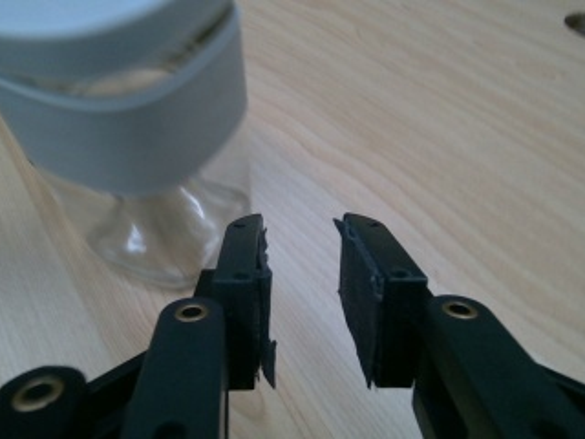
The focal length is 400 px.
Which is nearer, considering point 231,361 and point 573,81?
point 231,361

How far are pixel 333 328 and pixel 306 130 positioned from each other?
0.129m

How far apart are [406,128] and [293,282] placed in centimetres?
13.2

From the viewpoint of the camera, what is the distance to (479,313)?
0.230 feet

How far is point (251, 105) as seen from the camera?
265mm

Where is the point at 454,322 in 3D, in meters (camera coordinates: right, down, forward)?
(0.027, 0.017, 0.068)

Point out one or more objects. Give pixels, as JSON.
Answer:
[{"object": "jar", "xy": [92, 110]}]

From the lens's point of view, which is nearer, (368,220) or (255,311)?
(255,311)

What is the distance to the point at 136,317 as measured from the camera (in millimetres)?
172

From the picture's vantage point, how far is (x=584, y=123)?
26.4 centimetres

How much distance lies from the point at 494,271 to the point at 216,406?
0.589ft

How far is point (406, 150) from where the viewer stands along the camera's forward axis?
0.800 ft

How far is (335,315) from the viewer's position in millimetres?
178

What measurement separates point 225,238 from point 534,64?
31.2cm

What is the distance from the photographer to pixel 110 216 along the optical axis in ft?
0.665

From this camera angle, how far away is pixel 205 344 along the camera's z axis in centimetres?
6.1

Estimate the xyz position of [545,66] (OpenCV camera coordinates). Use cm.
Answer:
(18.7, -11.3, 30.3)

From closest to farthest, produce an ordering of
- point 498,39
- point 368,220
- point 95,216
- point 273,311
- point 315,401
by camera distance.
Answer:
point 368,220, point 315,401, point 273,311, point 95,216, point 498,39
